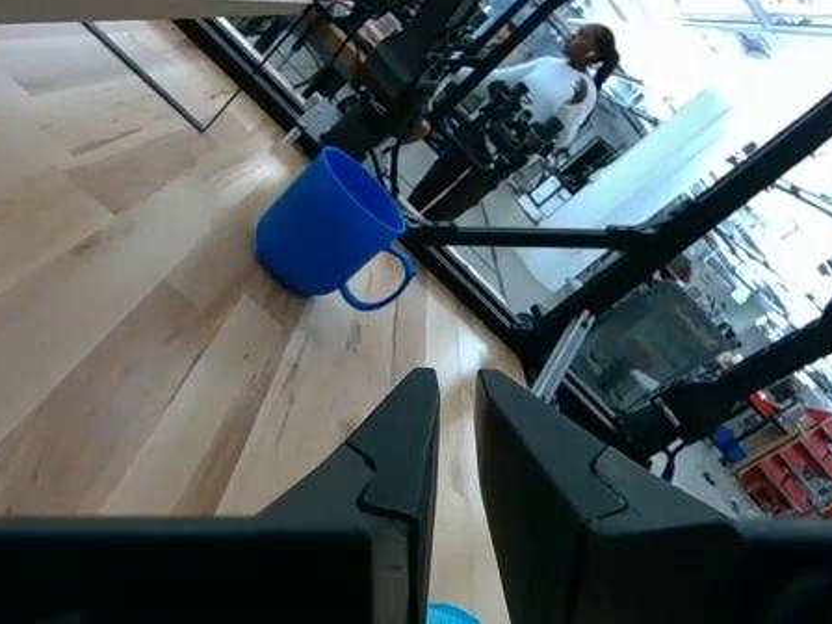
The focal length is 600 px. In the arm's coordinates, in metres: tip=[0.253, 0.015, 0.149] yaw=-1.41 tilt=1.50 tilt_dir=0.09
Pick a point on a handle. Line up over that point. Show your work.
Handle: pixel (355, 301)
Spot straight below the gripper: below the image
Offset right in the image ≈ 0.071 m
Offset up in the image ≈ 0.354 m
Image right, in the arm's axes = (cos(yaw), sin(yaw)) = (cos(-1.41), sin(-1.41)) = (0.160, -0.987)
Image up, in the arm's axes = (-sin(yaw), cos(yaw)) = (0.987, 0.160)
Move = offset right · image right + offset up · image up = 0.071 · (0.160, -0.987) + 0.354 · (0.987, 0.160) = (0.361, -0.013) m
Goal = tip + move = (0.253, 0.015) + (0.361, -0.013) = (0.614, 0.002) m
Length of the move = √(0.361² + (-0.013)²) = 0.361 m
Lined up before moving (within 0.02 m)? 0.361 ≥ 0.02, so no
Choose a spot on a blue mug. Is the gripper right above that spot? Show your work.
Blue mug: pixel (329, 223)
Spot straight below the gripper: below the image
Offset right in the image ≈ 0.007 m
Offset up in the image ≈ 0.328 m
Image right, in the arm's axes = (cos(yaw), sin(yaw)) = (cos(-1.41), sin(-1.41)) = (0.160, -0.987)
Image up, in the arm's axes = (-sin(yaw), cos(yaw)) = (0.987, 0.160)
Move = offset right · image right + offset up · image up = 0.007 · (0.160, -0.987) + 0.328 · (0.987, 0.160) = (0.325, 0.046) m
Goal = tip + move = (0.253, 0.015) + (0.325, 0.046) = (0.578, 0.061) m
Length of the move = √(0.325² + 0.046²) = 0.328 m
Lined up (within 0.02 m)? 0.328 ≥ 0.02, so no
